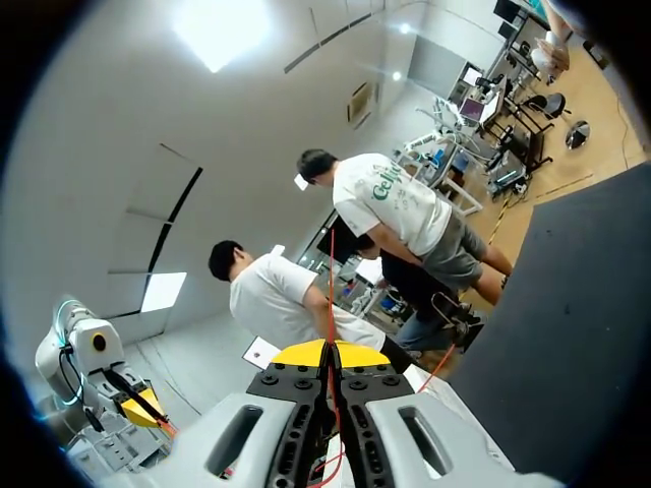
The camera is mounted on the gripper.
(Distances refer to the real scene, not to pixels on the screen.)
Distance (point (223, 245), point (442, 276)): 1.12 meters.
point-to-point distance point (309, 88)–point (194, 301): 3.41 meters.
point (309, 88) compared to point (497, 160), nearer: Point (497, 160).
depth reading for point (444, 343): 1.22 meters.
point (444, 343)–point (408, 267) distance: 0.63 meters.
camera proximity point (408, 267) vs point (223, 245): Point (223, 245).
